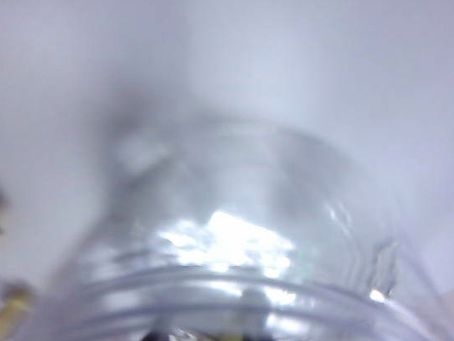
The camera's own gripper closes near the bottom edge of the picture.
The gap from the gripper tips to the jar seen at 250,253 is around 32 mm.
